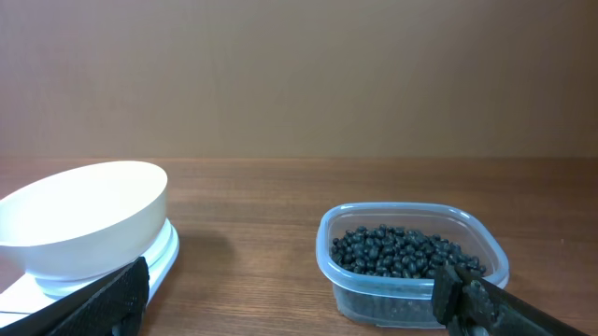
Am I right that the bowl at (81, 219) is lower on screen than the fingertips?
No

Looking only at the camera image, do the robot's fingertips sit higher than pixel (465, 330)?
Yes

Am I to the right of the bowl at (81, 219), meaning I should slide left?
Yes

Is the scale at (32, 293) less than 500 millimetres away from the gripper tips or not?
Yes

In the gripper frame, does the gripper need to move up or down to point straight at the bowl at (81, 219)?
Down

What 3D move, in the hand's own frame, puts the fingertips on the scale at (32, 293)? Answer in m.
Left 0.266 metres, then down 0.170 metres, then forward 0.149 metres

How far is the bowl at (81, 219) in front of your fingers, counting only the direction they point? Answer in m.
Approximately 0.241 metres

